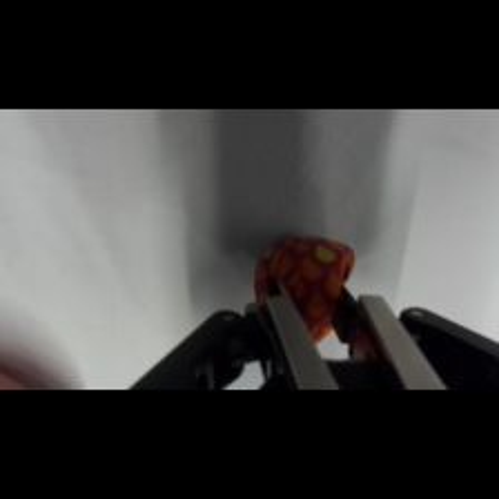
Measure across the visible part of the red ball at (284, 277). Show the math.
Real span ≈ 4.6 cm
Opposite edges: (256, 268), (338, 296)
Span in the image = sqrt((338 - 256)^2 + (296 - 268)^2) = 87 px
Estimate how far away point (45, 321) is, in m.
0.172
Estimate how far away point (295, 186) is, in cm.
15.7
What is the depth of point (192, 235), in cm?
16.2
